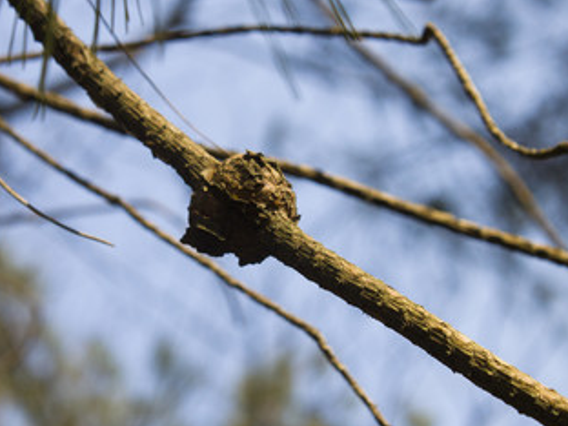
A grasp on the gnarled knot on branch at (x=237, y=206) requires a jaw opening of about 3.5 centimeters.
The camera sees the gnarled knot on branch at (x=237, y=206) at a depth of 30.7 centimeters.
